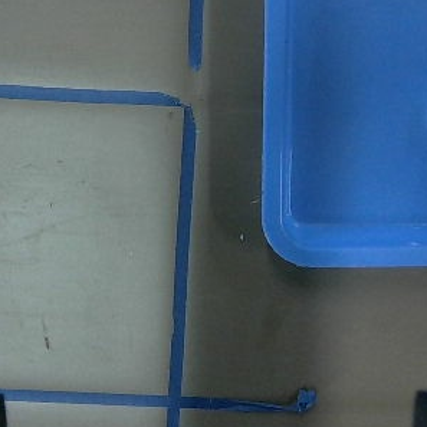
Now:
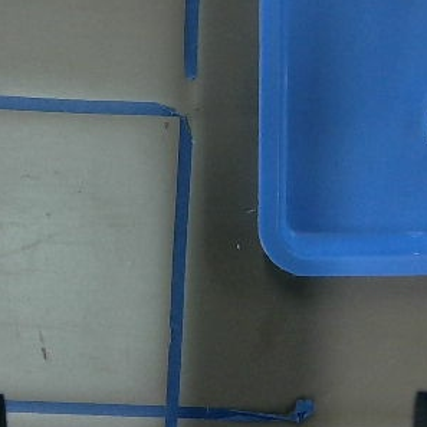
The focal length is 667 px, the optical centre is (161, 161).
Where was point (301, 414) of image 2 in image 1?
[303, 405]
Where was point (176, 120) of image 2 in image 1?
[180, 109]
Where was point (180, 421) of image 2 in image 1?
[182, 412]
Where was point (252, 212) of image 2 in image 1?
[255, 202]
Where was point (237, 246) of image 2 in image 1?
[241, 237]
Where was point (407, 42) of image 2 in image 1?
[413, 32]
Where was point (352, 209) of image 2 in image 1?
[356, 200]
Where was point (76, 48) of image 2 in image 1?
[80, 37]
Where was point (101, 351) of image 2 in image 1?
[104, 341]
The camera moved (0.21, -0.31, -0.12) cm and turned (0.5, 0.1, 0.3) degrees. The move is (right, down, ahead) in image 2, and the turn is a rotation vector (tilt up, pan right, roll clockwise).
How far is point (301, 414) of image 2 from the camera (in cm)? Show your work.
Match in image 1: (303, 405)
Lens distortion: small
Corrected for the turn = (303, 405) rotated by (-0.5, -0.1, -0.3) degrees = (304, 411)
Shift in x = 304 − 301 = 3 px, too small to triangulate
Depth ≈ 52.9 cm
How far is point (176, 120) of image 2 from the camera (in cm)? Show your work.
Match in image 1: (180, 109)
Lens distortion: small
Corrected for the turn = (180, 109) rotated by (-0.5, -0.1, -0.3) degrees = (179, 115)
Shift in y = 115 − 120 = -5 px, too small to triangulate
Depth ≈ 49.7 cm
